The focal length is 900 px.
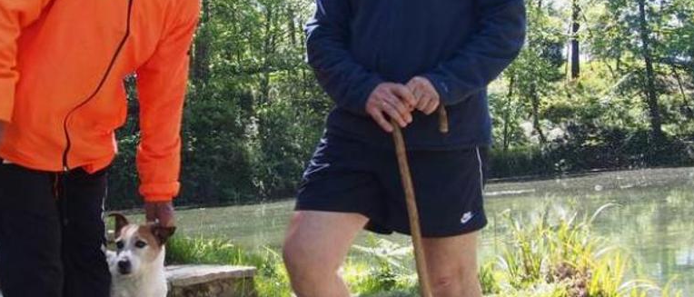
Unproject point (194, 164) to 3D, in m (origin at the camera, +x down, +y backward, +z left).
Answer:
(0.47, -25.49, 4.36)

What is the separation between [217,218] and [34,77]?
16896 millimetres

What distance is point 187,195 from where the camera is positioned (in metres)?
24.8

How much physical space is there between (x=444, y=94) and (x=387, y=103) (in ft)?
0.55

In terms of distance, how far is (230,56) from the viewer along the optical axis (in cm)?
3064

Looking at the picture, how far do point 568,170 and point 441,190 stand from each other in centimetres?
3090

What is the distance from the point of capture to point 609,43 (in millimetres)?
36438

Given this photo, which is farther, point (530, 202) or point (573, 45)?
point (573, 45)

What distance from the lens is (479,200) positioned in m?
2.64

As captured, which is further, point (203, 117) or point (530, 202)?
point (203, 117)

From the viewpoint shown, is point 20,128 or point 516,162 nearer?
point 20,128

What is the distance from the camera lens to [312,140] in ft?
93.2

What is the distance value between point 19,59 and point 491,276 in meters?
4.78

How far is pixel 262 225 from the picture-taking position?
1644cm

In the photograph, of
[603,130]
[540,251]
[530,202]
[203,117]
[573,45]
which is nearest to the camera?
[540,251]

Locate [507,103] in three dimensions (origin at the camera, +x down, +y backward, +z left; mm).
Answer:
(-1647, -33764, -5886)

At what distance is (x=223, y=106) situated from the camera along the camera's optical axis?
1079 inches

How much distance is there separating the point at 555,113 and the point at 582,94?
6.38 feet

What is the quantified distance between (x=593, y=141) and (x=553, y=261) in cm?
2852

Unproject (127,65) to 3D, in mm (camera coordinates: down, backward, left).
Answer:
(-240, -2566, 637)

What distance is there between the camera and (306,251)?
8.20ft

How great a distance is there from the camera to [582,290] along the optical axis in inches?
225

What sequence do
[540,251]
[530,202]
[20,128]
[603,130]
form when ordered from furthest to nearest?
[603,130], [530,202], [540,251], [20,128]
